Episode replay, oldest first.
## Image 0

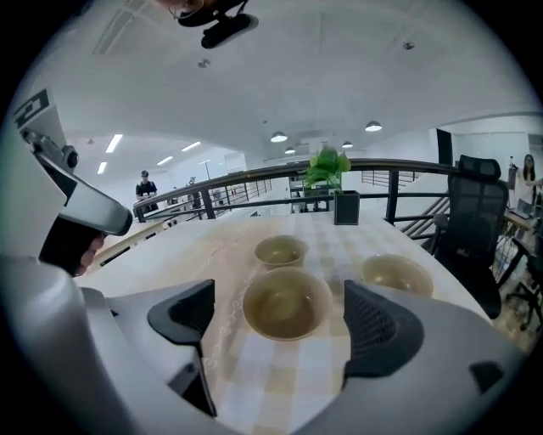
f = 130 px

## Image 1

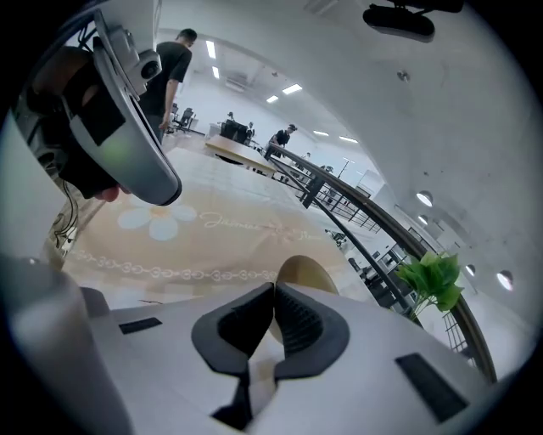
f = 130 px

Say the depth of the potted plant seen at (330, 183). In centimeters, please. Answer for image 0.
41.4 cm.

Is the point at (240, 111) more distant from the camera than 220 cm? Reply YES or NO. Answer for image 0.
YES.

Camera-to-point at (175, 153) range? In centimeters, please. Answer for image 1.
53.6 cm.

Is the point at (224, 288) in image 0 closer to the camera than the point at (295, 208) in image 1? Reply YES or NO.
YES.

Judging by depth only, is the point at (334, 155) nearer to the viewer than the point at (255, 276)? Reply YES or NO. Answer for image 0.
NO.

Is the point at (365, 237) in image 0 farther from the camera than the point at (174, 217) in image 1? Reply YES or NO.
YES.

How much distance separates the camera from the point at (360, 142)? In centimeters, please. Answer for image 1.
257.9 cm.

